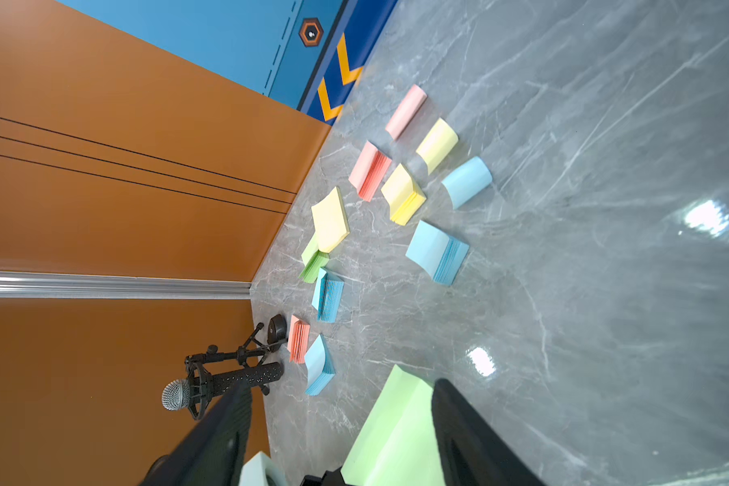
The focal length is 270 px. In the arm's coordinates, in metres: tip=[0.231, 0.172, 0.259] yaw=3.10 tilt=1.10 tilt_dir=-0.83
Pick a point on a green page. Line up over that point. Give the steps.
Green page: pixel (395, 454)
Where the gripper would land: (576, 342)
Offset right in the picture ≈ -0.063 m
Offset up in the picture ≈ -0.063 m
Picture right, in the arm's axes = (cos(yaw), sin(yaw)) = (cos(3.10), sin(3.10)) = (-0.999, 0.042)
Picture up, in the arm's axes = (-sin(yaw), cos(yaw)) = (-0.042, -0.999)
Move = offset right × picture right + offset up × picture up = -0.063 × (-0.999, 0.042) + (-0.063) × (-0.042, -0.999) = (0.066, 0.060) m
New position = tip + move = (0.231, 0.172) + (0.066, 0.060) = (0.297, 0.232) m
Distance to move = √(0.066² + 0.060²) = 0.089 m
Lined up before the move (within 0.02 m)? 0.089 ≥ 0.02, so no
